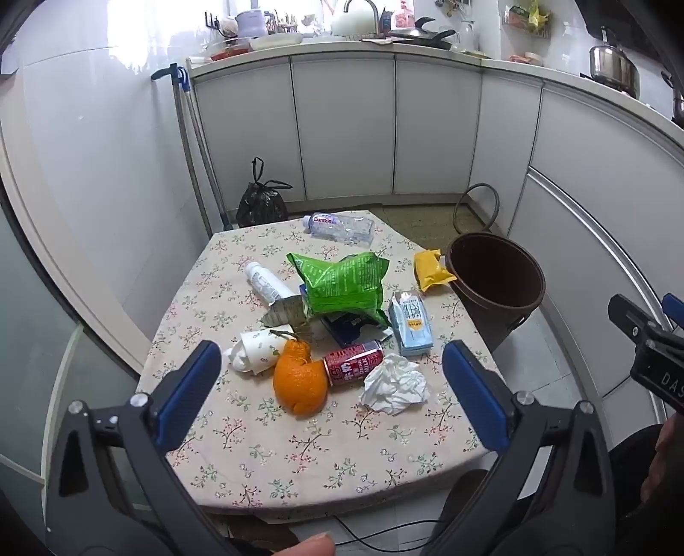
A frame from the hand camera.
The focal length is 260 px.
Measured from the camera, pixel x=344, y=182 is 43.9in away.
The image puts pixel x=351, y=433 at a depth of 12.4in.
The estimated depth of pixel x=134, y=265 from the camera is 20.5in.
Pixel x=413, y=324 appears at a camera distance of 16.2in.
